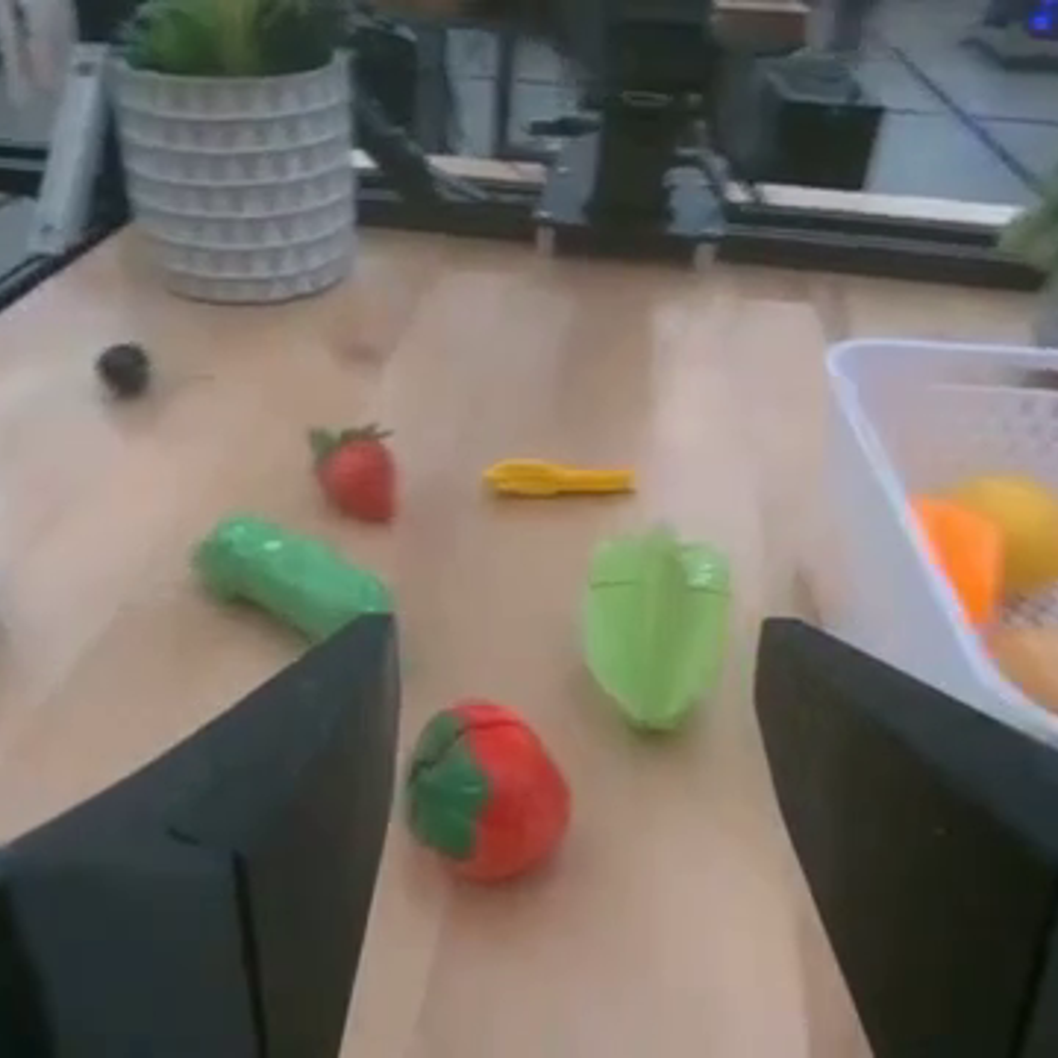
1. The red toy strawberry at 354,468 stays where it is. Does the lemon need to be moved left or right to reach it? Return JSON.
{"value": "left"}
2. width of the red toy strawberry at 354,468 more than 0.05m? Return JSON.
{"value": false}
